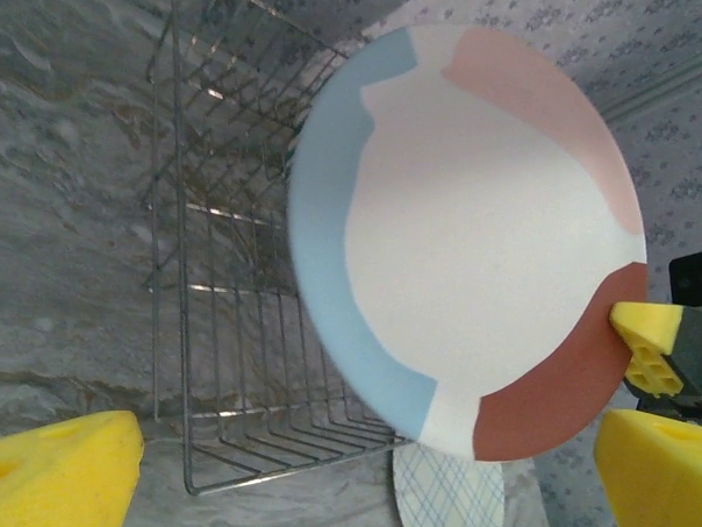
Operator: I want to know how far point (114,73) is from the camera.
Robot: 45.0 cm
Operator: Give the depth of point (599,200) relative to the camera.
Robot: 30.1 cm
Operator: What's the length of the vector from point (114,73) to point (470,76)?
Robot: 36.1 cm
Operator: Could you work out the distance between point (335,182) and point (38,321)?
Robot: 26.0 cm
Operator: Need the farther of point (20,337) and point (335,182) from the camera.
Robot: point (20,337)
